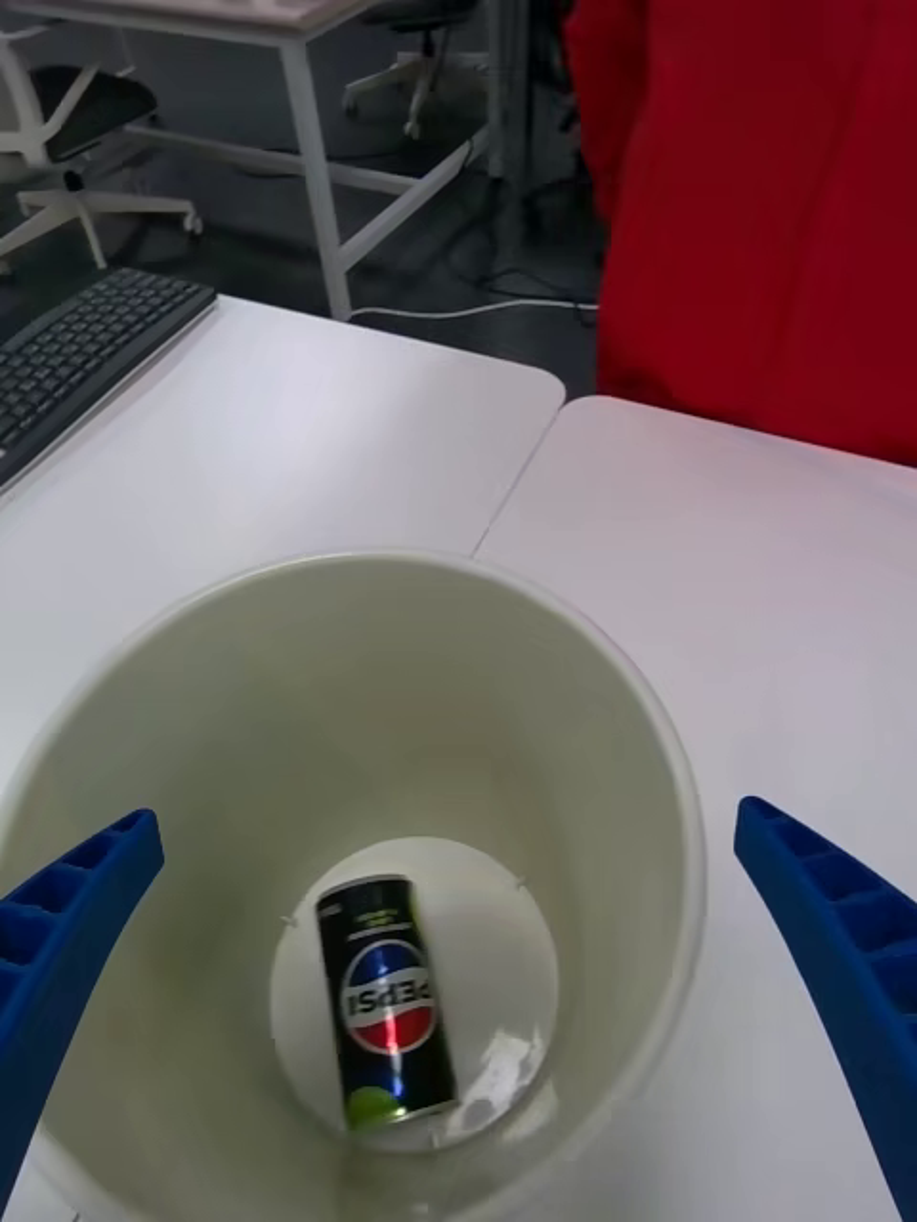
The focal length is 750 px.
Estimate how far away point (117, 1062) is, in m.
0.23
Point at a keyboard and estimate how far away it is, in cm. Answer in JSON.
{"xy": [48, 375], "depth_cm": 69.8}
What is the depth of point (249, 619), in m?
0.28
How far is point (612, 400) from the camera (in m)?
0.68
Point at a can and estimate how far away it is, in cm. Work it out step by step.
Location: (390, 1037)
Endpoints: (332, 1009), (435, 989)
Apparent size = √((435 - 332)² + (1009 - 989)²) = 105 px
Physical size ≈ 4.9 cm
Distance from the camera = focal length × physical size / apparent size = 750 × 4.9 / 105 = 35.0 cm
